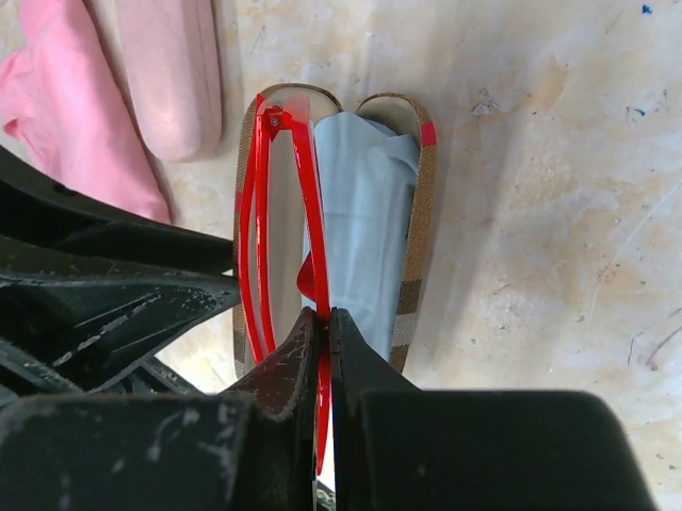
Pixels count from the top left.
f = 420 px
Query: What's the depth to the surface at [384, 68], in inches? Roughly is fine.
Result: 8 inches.
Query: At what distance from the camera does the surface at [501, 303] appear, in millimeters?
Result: 197 millimeters.
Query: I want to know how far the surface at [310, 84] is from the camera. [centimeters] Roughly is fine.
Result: 23 centimeters.
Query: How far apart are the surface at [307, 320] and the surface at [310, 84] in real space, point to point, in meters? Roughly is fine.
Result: 0.16 meters.
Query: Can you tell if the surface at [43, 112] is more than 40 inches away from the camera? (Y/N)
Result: N.
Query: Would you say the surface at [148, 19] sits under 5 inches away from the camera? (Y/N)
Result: N.
